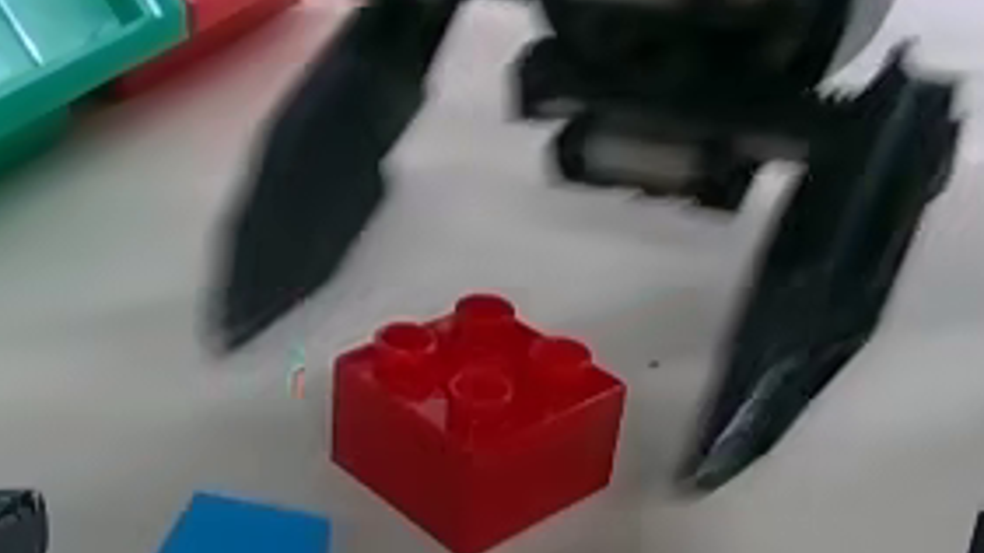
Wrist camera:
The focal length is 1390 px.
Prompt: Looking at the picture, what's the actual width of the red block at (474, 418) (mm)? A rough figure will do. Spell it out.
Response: thirty-nine millimetres

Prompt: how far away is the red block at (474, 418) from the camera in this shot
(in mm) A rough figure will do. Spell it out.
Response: one hundred ninety-four millimetres

